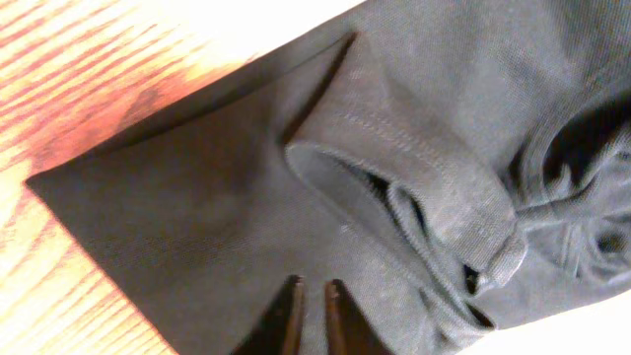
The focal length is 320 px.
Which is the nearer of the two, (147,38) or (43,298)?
(147,38)

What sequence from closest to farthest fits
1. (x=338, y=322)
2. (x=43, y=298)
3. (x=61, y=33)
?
(x=338, y=322), (x=61, y=33), (x=43, y=298)

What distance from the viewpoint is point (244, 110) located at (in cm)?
13.1

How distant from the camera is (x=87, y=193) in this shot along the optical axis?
0.426 feet

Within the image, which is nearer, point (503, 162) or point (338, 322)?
point (338, 322)

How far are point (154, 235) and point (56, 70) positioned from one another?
0.240 ft

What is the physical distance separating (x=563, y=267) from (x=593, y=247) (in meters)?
0.020

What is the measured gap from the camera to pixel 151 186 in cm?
13.3

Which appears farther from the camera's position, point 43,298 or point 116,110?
point 43,298

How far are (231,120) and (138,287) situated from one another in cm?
8.8

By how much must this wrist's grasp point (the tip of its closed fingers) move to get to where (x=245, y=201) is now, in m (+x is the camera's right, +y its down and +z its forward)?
(-0.031, -0.023, 0.048)

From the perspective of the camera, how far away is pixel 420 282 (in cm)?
17.1

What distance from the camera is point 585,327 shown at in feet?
0.805

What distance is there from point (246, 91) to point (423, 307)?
0.153m

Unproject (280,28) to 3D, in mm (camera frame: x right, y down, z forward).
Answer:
(-15, -60, 128)

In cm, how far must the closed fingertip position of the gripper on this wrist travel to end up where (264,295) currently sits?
7.6

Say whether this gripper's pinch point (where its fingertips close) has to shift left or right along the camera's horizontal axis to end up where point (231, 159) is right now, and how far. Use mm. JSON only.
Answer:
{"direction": "left", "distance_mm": 35}

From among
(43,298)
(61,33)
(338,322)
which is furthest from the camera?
(43,298)

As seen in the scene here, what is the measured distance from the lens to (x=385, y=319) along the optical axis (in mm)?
182

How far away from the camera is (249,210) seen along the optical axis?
5.70 inches

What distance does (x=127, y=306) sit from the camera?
15.9 cm

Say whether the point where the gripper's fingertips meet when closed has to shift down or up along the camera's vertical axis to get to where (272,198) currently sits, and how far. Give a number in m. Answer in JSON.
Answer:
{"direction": "up", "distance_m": 0.024}

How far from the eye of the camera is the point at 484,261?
0.433 feet

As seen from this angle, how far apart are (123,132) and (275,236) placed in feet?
0.256

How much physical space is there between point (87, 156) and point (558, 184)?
197mm

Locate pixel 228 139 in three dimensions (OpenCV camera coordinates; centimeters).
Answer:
(-3.7, -1.6, 13.3)

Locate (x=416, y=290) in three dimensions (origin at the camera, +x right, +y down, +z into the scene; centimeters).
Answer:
(5.6, 6.3, 18.0)
